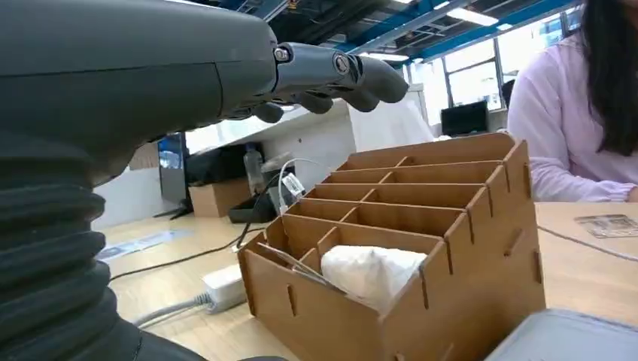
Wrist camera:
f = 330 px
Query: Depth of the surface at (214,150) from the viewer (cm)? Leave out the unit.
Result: 105.7
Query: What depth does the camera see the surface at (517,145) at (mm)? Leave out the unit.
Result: 221
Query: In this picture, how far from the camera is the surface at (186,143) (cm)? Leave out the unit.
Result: 123.0
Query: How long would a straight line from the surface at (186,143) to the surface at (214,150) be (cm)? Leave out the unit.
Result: 23.8
